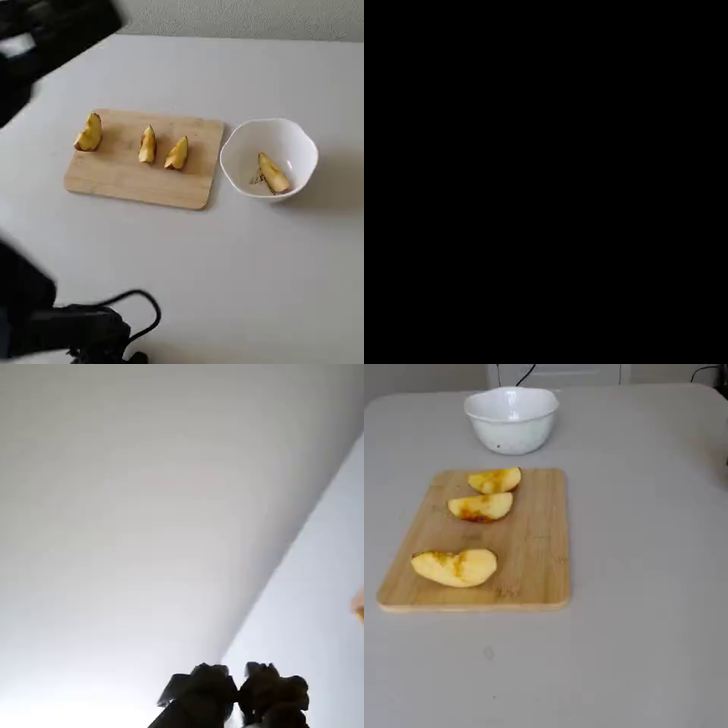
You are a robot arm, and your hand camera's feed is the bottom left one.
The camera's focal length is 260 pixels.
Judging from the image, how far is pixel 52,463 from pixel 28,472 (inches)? approximately 1.2 in
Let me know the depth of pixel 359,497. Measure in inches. approximately 15.1 in
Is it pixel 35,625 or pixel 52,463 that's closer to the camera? pixel 52,463
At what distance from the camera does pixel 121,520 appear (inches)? approximately 15.2 in
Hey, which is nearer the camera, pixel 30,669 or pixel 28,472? pixel 28,472
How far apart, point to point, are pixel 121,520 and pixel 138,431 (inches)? approximately 4.7 in
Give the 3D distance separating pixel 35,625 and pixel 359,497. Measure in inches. approximately 20.7 in
